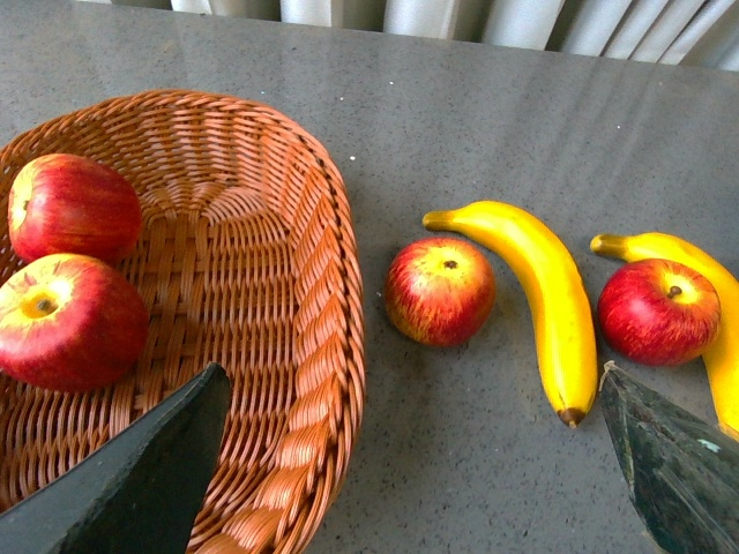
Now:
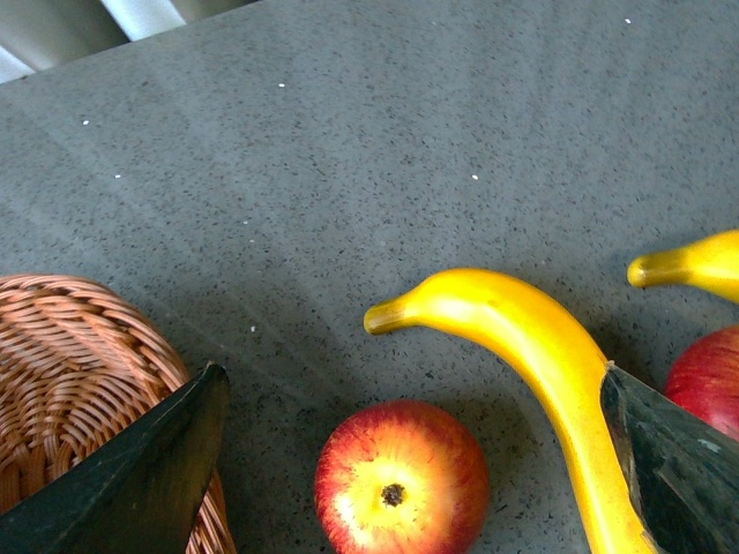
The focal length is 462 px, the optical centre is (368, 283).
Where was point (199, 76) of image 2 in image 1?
[333, 58]
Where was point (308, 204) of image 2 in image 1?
[396, 151]
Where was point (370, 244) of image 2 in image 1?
[432, 184]
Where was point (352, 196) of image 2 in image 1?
[426, 156]
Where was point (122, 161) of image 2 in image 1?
[268, 85]
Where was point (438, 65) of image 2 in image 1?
[497, 108]
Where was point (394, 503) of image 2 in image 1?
[451, 267]
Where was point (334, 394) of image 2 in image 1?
[391, 254]
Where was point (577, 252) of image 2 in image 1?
[562, 229]
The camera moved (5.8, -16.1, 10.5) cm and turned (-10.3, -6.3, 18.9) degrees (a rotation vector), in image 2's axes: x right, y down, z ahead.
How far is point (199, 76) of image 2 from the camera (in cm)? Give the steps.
Same point in image 1: (333, 58)
Lens distortion: small
Without the rotation = (333, 58) rotated by (10.3, 6.3, -18.9) degrees = (290, -32)
Disparity in y = -32 - 76 = -108 px
Pixels from centre = -32 - 283 = -315 px
Depth = (focal length * move down - pixels from centre * move ahead) / disparity = (462 * (-16.1) - (-315) * 10.5) / (-108) = (-7438.2 - (-3307.5)) / (-108) = -4130.7 / (-108) = 38.2 cm
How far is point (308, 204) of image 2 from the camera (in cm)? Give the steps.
Same point in image 1: (396, 151)
Lens distortion: small
Without the rotation = (396, 151) rotated by (10.3, 6.3, -18.9) degrees = (388, 44)
Disparity in y = 44 - 204 = -160 px
Pixels from centre = 44 - 283 = -239 px
Depth = (focal length * move down - pixels from centre * move ahead) / disparity = (462 * (-16.1) - (-239) * 10.5) / (-160) = (-7438.2 - (-2509.5)) / (-160) = -4928.7 / (-160) = 30.8 cm
